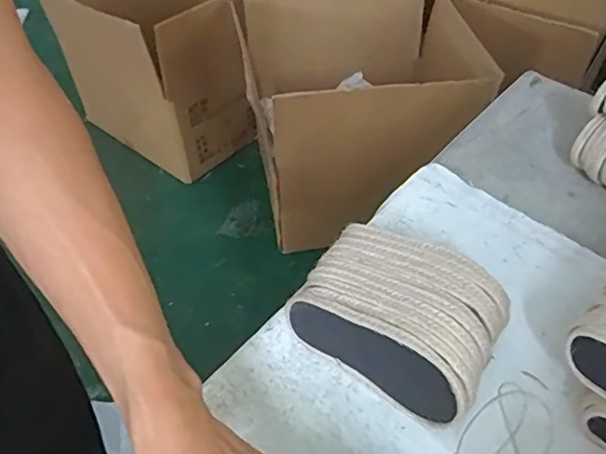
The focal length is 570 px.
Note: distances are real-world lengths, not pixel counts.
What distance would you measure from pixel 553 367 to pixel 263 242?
3.302 feet

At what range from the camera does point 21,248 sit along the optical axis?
0.347 metres

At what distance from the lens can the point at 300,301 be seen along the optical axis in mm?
491

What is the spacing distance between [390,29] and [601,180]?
93.3 cm

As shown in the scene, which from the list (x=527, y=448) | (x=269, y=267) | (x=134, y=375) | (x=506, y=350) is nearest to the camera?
(x=134, y=375)

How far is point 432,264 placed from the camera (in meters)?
0.480

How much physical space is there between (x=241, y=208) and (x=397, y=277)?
1053 millimetres

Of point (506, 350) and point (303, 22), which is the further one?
point (303, 22)

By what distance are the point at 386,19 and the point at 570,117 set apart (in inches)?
32.03

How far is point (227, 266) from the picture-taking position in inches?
53.63

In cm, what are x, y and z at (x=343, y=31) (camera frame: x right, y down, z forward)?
(10.1, -49.0, 140.5)

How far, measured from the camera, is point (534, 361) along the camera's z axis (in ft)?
1.603

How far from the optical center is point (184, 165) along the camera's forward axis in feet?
4.883

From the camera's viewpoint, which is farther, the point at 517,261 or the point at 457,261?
the point at 517,261

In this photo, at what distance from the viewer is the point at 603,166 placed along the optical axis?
1.940ft

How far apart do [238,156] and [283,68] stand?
30.9 centimetres

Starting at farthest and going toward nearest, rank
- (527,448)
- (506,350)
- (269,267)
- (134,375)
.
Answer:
1. (269,267)
2. (506,350)
3. (527,448)
4. (134,375)

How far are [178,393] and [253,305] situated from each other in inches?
38.12

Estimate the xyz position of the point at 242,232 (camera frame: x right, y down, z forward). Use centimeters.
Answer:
(-15.0, 1.2, 146.2)

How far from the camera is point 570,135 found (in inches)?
26.90

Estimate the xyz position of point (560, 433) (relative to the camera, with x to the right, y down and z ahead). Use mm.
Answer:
(208, 167, 446)

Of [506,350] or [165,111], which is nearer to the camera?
[506,350]

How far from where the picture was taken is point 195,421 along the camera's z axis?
1.112ft
